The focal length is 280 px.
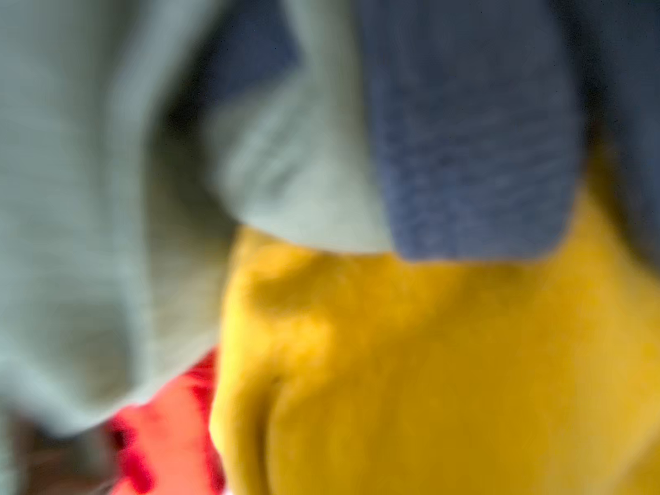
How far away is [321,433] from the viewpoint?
64 mm

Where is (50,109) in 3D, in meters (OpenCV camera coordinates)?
(-0.046, -0.022, 0.047)

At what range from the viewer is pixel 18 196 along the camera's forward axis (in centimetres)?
4.8

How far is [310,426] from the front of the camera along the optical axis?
0.065 meters

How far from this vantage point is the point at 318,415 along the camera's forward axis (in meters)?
0.066

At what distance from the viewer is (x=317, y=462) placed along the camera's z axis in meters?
0.063

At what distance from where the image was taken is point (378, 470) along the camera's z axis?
6.0 cm

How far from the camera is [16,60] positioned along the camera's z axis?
45 mm

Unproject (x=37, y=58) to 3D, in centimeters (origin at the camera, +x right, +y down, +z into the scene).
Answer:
(-4.7, -2.8, 4.5)

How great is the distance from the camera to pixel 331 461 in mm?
61

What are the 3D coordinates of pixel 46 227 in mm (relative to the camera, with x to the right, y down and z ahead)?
(-50, -3, 50)

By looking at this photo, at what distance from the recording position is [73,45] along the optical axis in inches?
1.80
